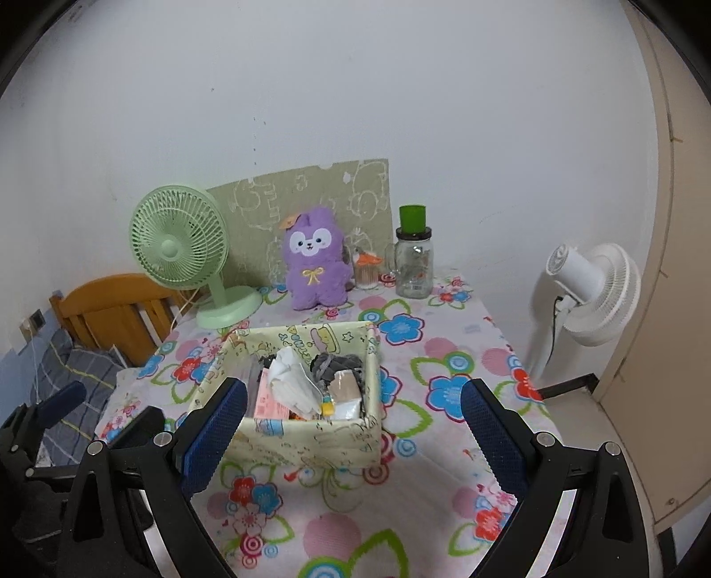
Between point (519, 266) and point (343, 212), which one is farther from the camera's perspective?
point (519, 266)

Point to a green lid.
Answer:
[413, 218]

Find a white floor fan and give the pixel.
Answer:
[591,289]

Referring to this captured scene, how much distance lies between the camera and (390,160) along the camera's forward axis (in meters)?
0.55

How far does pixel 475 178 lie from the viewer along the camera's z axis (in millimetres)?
561

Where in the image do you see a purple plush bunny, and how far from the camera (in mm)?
[315,262], 547 mm

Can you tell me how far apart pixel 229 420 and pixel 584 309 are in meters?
0.77

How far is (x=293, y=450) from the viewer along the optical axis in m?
0.24

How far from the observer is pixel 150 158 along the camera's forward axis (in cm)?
50.1

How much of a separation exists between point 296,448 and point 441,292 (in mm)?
446

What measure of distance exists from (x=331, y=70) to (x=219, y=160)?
336 mm

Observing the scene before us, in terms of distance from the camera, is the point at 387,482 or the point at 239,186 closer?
the point at 387,482

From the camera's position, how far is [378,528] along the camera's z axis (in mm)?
201

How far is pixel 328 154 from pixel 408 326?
40.7cm

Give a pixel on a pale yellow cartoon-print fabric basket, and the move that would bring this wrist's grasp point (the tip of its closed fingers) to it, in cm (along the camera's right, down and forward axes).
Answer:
(310, 438), offset (-3.9, 8.4, 9.4)

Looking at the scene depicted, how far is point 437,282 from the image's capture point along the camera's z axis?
24.05 inches

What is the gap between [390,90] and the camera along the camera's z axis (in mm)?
461

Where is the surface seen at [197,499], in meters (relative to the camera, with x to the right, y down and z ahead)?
(-0.186, 0.233, 0.227)

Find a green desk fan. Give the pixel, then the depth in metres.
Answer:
[186,254], 0.421 metres

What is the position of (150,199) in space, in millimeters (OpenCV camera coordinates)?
(-361, -188, 363)

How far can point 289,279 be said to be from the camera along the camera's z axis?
566 mm

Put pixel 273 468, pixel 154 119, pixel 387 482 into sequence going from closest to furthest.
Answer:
pixel 387 482 → pixel 273 468 → pixel 154 119

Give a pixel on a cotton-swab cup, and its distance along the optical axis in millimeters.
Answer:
(367,271), 596 millimeters
